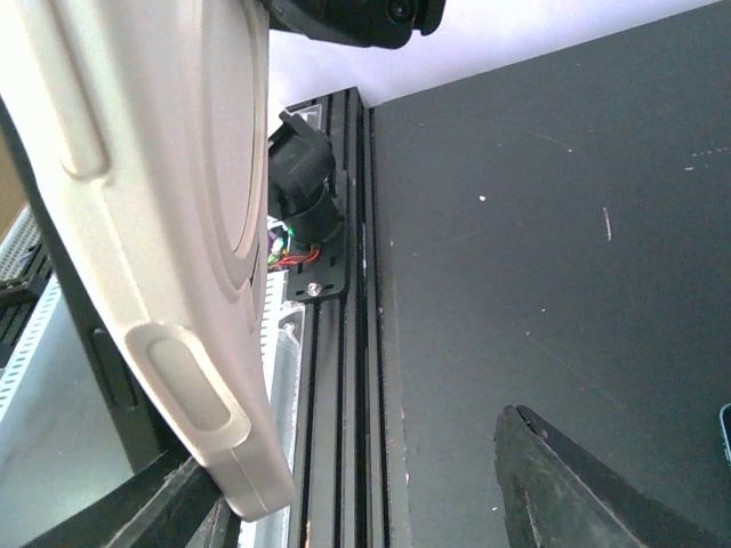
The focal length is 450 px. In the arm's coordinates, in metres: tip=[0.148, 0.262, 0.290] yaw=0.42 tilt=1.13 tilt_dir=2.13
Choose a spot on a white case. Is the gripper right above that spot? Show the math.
White case: pixel (135, 97)
Spot straight below the gripper: below the picture
Gap right in the picture ≈ -0.005 m
Gap up in the picture ≈ 0.011 m
Picture right, in the arm's axes = (cos(yaw), sin(yaw)) = (cos(0.42), sin(0.42)) = (0.913, 0.408)
Picture up, in the arm's axes = (-sin(yaw), cos(yaw)) = (-0.408, 0.913)
Move = gap right * picture right + gap up * picture up = -0.005 * (0.913, 0.408) + 0.011 * (-0.408, 0.913) = (-0.009, 0.008) m
New position = tip + move = (0.148, 0.262) + (-0.009, 0.008) = (0.139, 0.270) m
Distance to move = sqrt((-0.009)^2 + 0.008^2) = 0.012 m
Lined up (within 0.02 m)? 0.012 < 0.02, so yes
